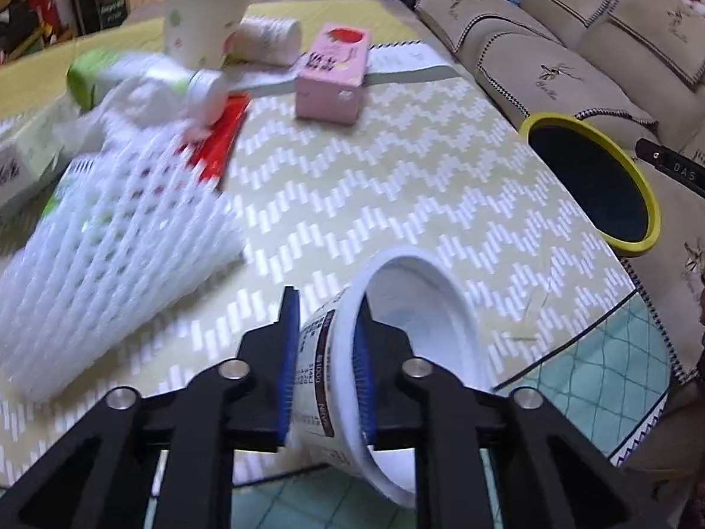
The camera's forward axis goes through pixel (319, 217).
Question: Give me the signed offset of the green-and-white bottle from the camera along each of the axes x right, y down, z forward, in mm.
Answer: (-114, -87, 207)

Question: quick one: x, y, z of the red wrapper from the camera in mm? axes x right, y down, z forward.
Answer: (-71, -51, 255)

